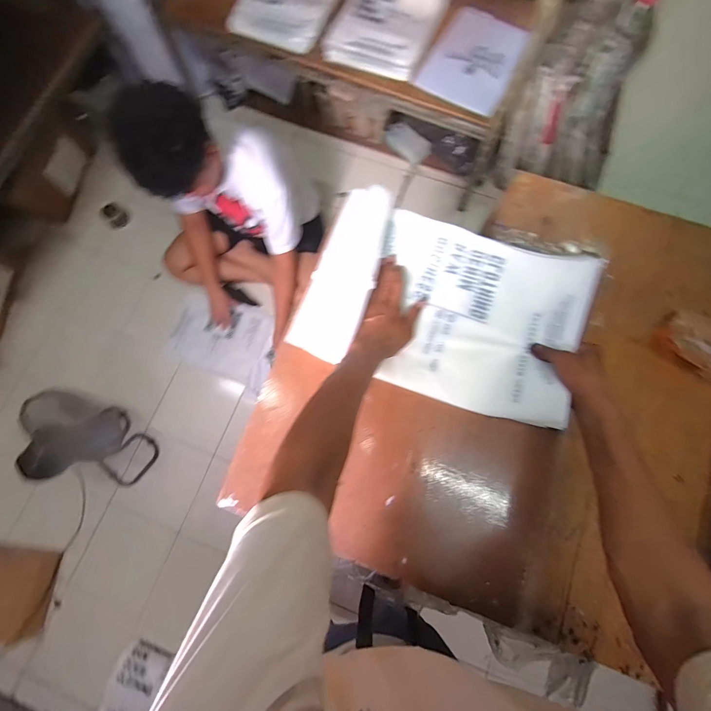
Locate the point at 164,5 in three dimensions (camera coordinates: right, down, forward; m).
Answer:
(-0.715, -1.313, 1.258)

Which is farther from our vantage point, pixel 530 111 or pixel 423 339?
pixel 530 111

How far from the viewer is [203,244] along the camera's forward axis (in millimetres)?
1250

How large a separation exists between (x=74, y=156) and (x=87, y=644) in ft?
6.007

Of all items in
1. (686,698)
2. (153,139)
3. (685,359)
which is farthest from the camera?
(153,139)

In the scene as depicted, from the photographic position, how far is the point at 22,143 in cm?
127.2

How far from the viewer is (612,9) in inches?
41.32

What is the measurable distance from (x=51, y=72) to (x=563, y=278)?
1.906 m

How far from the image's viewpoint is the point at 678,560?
320mm

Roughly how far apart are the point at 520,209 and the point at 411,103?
788mm

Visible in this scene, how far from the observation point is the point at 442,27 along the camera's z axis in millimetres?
1141

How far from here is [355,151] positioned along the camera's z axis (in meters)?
1.536

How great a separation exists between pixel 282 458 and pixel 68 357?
1484mm

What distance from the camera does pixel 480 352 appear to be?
543 millimetres

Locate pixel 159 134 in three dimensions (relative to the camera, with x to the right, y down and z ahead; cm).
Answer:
(-45.3, -51.2, 77.8)

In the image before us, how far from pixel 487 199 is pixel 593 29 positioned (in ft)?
1.696

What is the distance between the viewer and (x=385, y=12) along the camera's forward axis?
113.5cm

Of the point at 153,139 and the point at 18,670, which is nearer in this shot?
the point at 153,139

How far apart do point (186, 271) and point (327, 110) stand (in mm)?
933

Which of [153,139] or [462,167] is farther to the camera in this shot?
[462,167]

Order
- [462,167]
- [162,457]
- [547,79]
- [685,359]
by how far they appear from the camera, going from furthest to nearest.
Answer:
[462,167] > [162,457] > [547,79] > [685,359]

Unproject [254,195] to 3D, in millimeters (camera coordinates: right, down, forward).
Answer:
(-309, -492, 1029)

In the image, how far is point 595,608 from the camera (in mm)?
481
